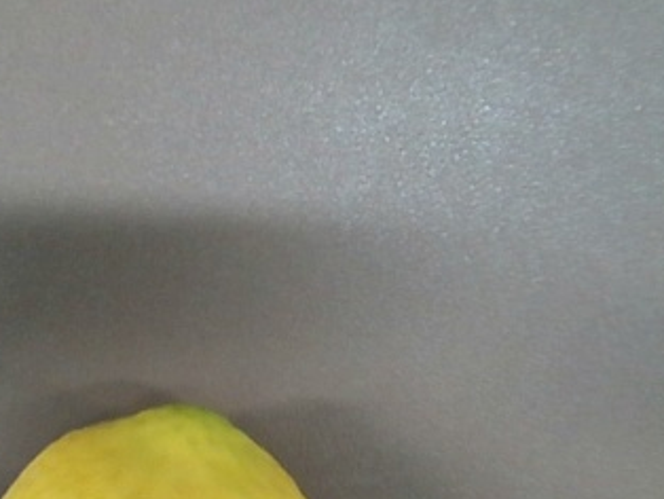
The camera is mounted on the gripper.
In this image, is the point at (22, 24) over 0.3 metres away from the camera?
No

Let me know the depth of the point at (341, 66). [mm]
Around 155 millimetres

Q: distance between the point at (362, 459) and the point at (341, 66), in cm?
Around 7.5 centimetres

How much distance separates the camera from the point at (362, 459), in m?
Around 0.158 metres

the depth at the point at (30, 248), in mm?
Around 151 millimetres

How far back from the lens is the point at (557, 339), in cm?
Around 16.0 centimetres

